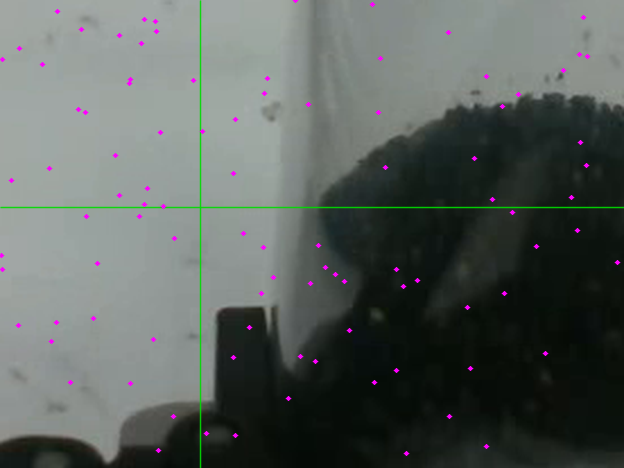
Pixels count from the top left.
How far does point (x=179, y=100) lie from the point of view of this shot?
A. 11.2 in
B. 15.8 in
B
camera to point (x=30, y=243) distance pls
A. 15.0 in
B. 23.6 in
A
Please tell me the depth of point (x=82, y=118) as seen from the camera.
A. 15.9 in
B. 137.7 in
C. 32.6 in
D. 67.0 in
A
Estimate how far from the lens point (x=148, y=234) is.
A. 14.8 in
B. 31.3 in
A
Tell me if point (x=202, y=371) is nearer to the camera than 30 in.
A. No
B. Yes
B
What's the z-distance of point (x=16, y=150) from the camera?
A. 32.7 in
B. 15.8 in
B
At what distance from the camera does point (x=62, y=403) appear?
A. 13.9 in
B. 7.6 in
A
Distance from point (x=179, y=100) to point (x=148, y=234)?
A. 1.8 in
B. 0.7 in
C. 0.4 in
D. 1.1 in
A
